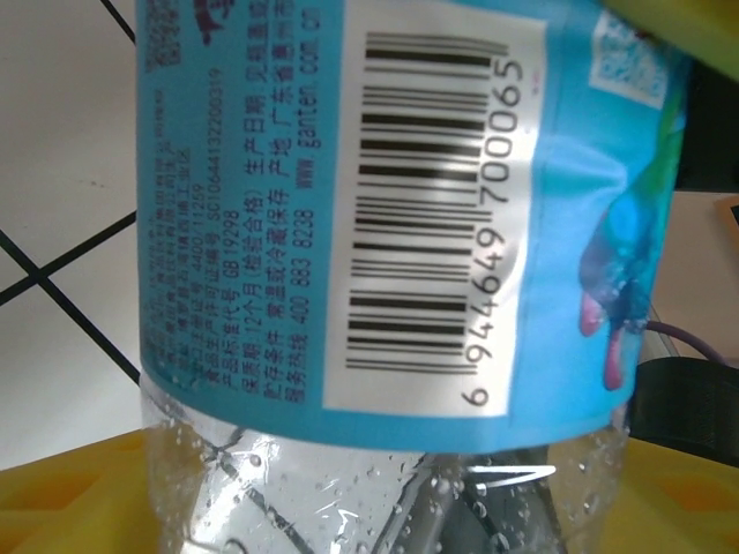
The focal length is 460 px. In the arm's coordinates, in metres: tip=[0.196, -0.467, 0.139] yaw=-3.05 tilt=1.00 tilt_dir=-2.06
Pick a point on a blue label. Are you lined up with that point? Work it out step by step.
Blue label: pixel (382, 231)
Going straight down, the gripper lands at: (169, 437)
Error right in the picture ≈ -0.035 m (measured parallel to the ground, though from here the point appears right of the landing spot)
Error up in the picture ≈ 0.024 m
Picture right, in the arm's axes = (cos(yaw), sin(yaw)) = (cos(-3.05), sin(-3.05)) = (-0.996, -0.091)
Picture up, in the arm's axes = (-sin(yaw), cos(yaw)) = (0.091, -0.996)
Move = error right * picture right + error up * picture up = -0.035 * (-0.996, -0.091) + 0.024 * (0.091, -0.996) = (0.037, -0.021) m
Goal = tip + move = (0.196, -0.467) + (0.037, -0.021) = (0.233, -0.488) m
Length of the move = sqrt(0.037^2 + (-0.021)^2) = 0.043 m
Lined up (within 0.02 m)? 0.043 >= 0.02, so no
